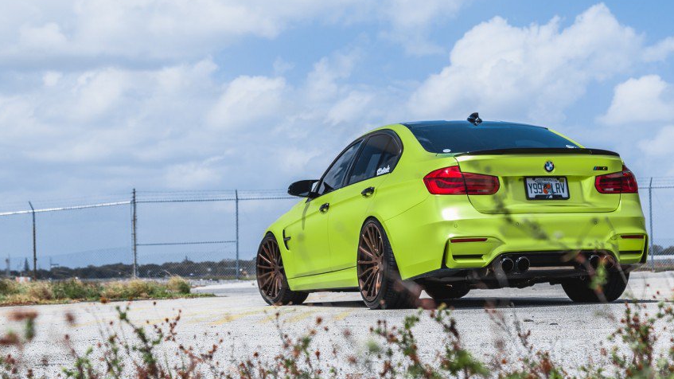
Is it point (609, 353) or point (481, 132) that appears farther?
point (481, 132)

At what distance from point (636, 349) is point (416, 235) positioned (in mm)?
4112

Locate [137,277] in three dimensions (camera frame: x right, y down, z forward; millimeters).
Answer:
(-4940, 2176, 23386)

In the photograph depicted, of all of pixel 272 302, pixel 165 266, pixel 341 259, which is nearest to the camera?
pixel 341 259

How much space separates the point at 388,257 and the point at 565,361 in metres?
3.14

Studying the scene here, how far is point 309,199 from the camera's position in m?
9.37

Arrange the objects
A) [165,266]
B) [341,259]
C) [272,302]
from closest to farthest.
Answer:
[341,259] → [272,302] → [165,266]

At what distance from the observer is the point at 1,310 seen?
11.2 m

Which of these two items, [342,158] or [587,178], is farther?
[342,158]

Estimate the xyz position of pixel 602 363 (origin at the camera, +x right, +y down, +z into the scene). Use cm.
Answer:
(107, 70, 377)

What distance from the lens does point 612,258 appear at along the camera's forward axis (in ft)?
21.5

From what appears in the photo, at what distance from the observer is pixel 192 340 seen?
6002 millimetres

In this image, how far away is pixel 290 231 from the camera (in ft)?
31.1

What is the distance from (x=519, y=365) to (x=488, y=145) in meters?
3.95

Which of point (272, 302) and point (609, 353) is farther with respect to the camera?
point (272, 302)

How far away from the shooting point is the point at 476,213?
6.85 m

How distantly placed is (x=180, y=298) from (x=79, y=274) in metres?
14.1

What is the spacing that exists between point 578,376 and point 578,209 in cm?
351

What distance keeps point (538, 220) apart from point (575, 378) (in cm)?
353

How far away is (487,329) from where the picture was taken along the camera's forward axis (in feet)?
19.4

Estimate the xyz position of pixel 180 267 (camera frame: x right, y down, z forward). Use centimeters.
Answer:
(-398, 199, 2400)

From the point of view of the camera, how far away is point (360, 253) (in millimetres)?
7880

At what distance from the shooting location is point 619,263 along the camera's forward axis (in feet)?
22.9
